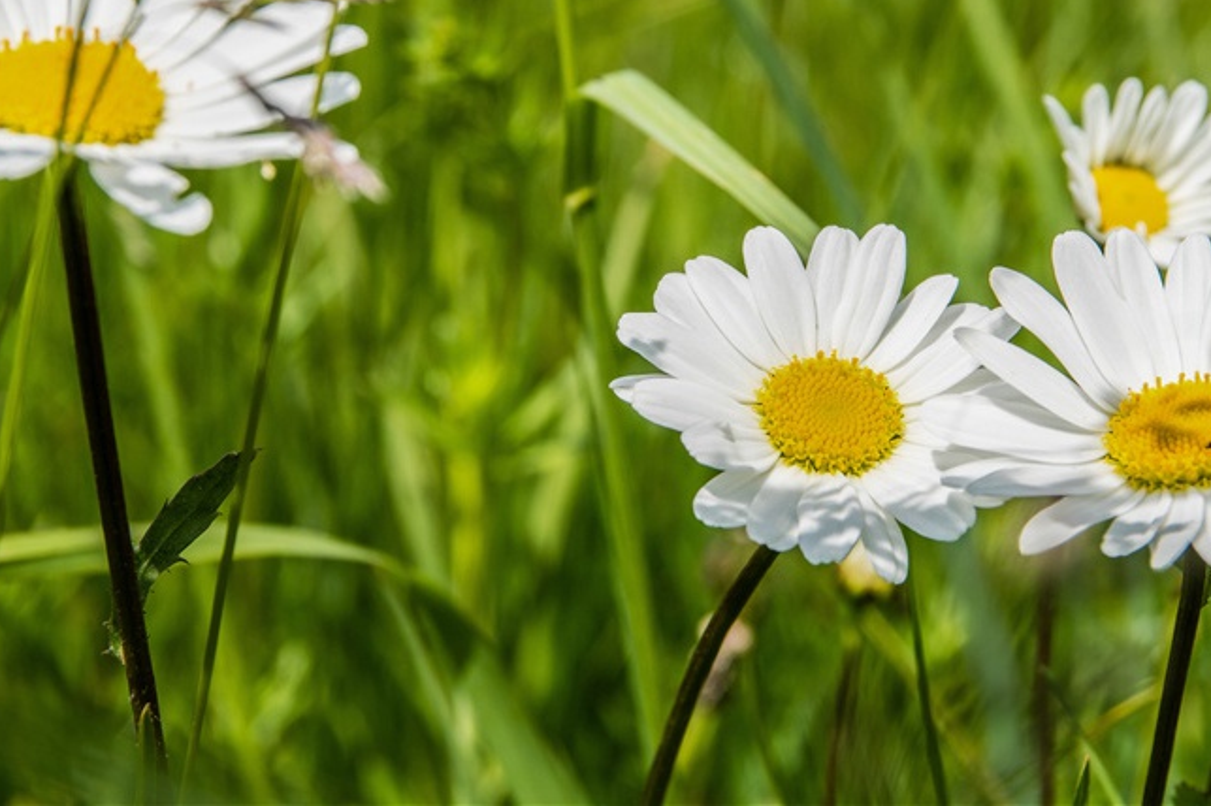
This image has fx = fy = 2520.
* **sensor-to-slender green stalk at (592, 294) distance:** 0.30 m
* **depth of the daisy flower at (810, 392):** 0.25 m
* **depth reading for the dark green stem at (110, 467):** 0.23 m
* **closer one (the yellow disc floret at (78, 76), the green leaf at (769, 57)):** the yellow disc floret
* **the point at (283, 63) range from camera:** 0.25 m
